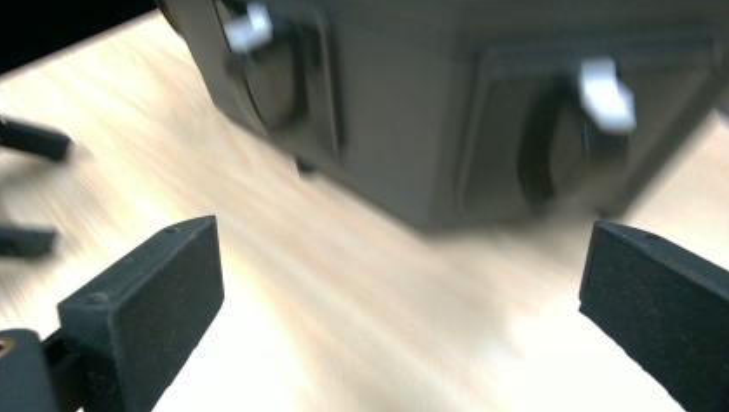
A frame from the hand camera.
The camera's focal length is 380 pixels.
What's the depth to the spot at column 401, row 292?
About 8.4in.
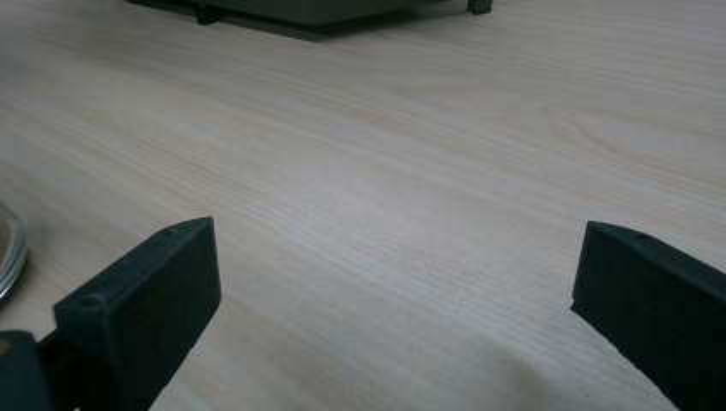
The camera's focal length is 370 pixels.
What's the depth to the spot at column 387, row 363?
About 4.5in.
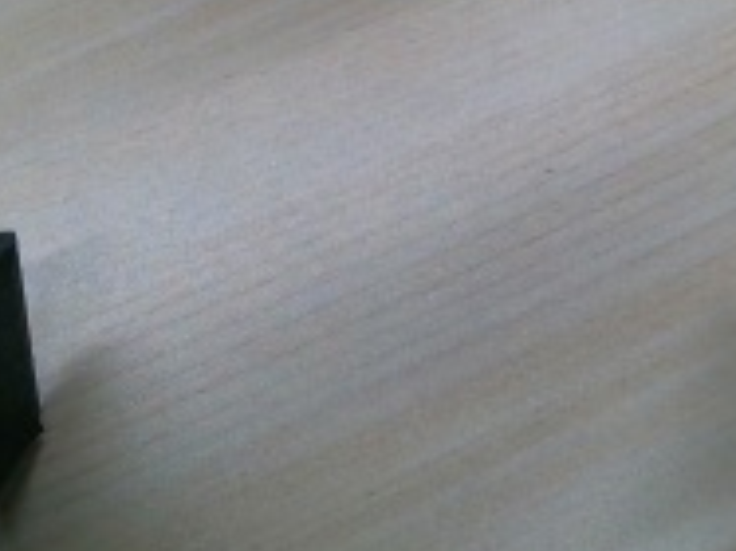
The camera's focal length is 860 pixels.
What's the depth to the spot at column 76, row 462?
About 4.7in.
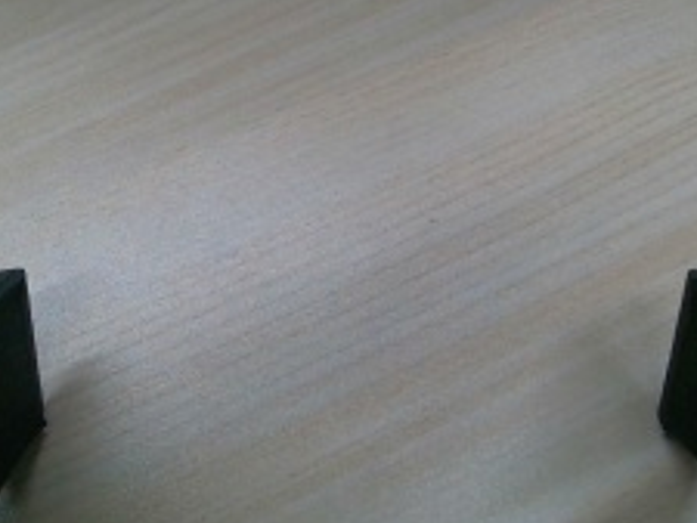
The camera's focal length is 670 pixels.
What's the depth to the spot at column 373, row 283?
About 5.8in.
